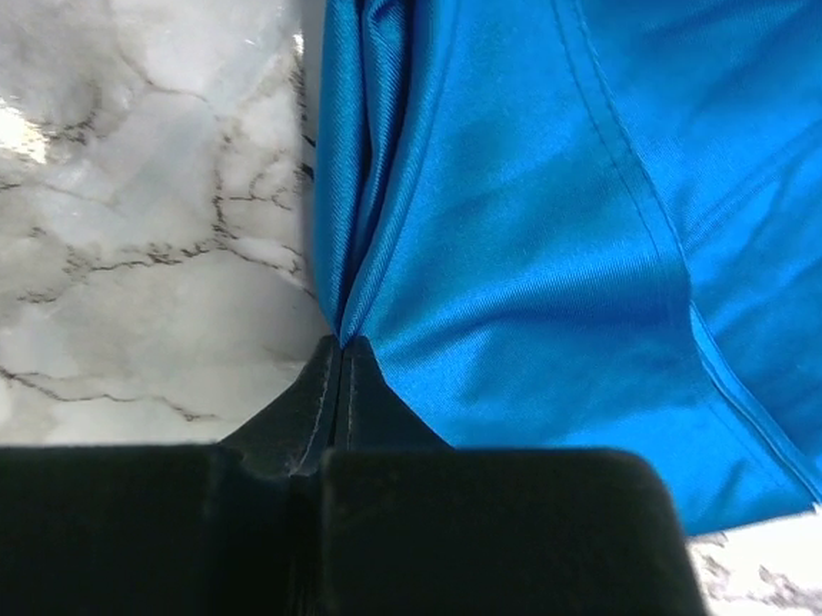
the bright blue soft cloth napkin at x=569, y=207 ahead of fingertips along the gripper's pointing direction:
3.0 cm
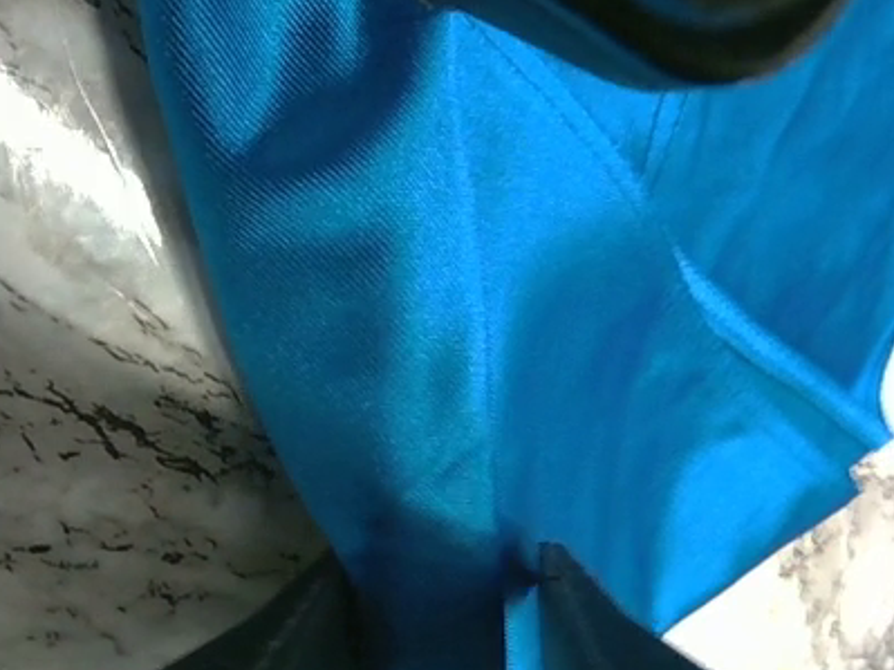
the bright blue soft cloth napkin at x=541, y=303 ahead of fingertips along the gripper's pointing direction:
4.0 cm
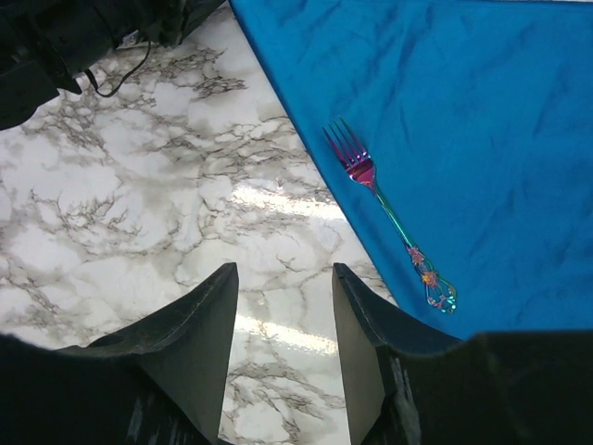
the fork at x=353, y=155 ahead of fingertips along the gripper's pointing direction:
20.1 cm
